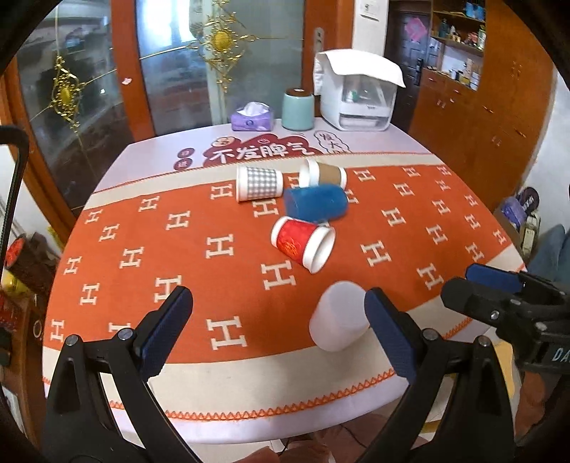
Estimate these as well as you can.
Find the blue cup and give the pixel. column 317, row 203
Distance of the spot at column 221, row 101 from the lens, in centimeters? Approximately 74.9 cm.
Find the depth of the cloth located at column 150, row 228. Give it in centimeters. Approximately 39.2 cm.
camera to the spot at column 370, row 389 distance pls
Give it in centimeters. Approximately 20.8 cm.
